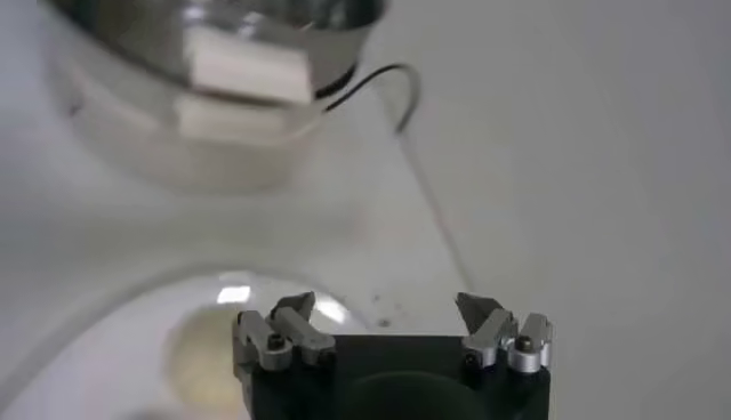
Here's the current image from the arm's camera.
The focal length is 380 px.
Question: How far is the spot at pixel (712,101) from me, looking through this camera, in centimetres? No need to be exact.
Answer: about 30 cm

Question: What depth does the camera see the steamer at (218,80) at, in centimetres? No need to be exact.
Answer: about 29 cm

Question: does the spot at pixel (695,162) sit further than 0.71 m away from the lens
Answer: no

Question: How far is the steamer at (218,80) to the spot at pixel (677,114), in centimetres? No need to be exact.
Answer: about 39 cm

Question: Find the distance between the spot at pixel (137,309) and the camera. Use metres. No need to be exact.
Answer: about 0.30 m

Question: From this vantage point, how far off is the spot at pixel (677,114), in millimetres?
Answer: about 324 mm

